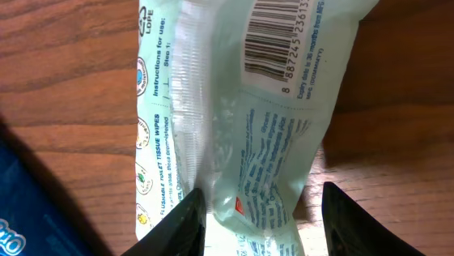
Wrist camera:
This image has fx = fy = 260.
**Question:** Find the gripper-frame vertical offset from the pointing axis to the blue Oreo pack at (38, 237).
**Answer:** Down by 1.5 inches

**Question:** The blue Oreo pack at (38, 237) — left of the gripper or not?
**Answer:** Yes

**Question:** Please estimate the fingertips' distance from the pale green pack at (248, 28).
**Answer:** About 2.4 inches

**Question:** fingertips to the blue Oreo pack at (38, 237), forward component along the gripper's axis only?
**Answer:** About 0.7 inches

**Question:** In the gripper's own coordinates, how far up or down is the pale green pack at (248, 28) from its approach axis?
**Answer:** Up by 2.4 inches

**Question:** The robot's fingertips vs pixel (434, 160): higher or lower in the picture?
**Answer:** Lower

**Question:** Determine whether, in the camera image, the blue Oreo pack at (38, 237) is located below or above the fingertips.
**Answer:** Below

